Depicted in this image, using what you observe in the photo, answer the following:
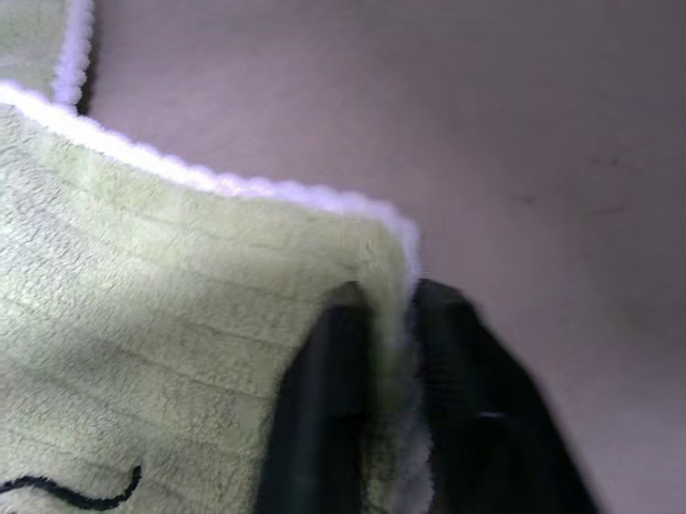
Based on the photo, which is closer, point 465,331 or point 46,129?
point 465,331

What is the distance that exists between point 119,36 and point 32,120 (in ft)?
0.167

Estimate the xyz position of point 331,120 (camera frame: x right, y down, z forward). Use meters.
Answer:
(-0.003, -0.041, 0.125)

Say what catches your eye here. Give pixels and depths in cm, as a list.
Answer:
- towel (162, 301): 9.9 cm

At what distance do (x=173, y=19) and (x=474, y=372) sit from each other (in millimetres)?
151

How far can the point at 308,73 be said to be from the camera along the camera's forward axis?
13.3cm

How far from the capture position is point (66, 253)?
0.103m

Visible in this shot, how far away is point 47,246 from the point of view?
10.3 centimetres

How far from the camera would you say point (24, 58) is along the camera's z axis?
0.433ft

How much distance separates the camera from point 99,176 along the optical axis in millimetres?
109

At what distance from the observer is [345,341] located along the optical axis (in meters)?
0.073

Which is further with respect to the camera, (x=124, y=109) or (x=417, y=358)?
(x=124, y=109)

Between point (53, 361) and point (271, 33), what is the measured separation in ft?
0.382

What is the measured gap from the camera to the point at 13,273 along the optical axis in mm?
99

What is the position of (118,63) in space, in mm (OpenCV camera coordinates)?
(-75, -65, 140)

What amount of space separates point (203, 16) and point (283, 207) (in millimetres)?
89

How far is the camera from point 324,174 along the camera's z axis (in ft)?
0.388
